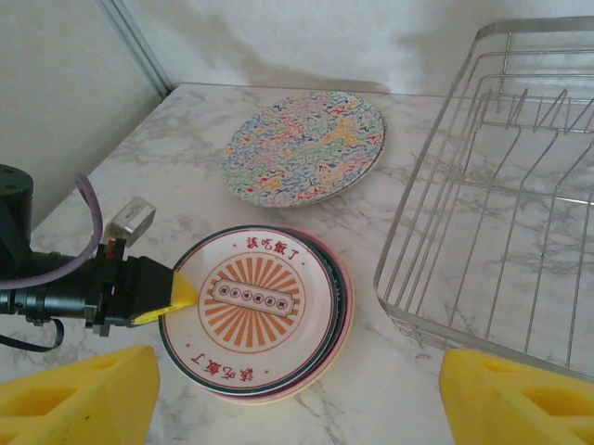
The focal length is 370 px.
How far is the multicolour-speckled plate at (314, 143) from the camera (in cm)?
55.1
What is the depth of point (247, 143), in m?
0.602
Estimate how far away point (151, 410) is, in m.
0.092
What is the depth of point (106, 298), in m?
0.323
